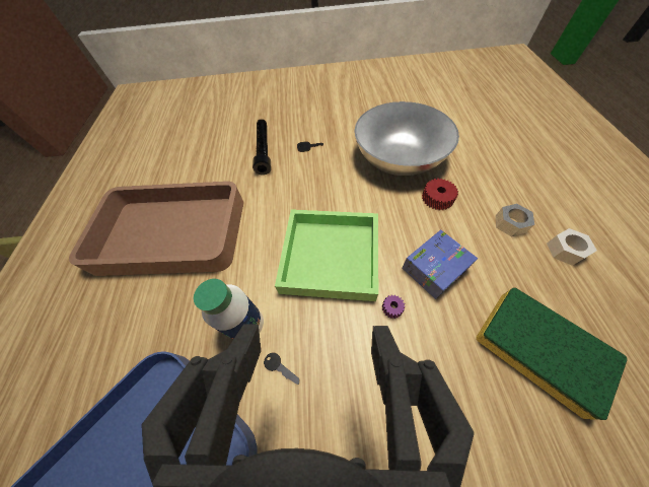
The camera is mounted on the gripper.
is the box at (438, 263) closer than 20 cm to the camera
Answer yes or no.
no
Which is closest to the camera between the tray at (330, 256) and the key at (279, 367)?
the key
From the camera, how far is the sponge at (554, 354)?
The depth is 26.2 cm.
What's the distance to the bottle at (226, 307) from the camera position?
Roughly 23.9 cm.
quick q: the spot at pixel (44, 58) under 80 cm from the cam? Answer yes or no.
no
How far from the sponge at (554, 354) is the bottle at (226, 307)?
Roughly 32.6 cm in a straight line.
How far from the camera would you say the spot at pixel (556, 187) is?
40.6 cm or so.
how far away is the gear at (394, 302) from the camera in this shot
The gear at (394, 302) sits about 31.5 cm away.
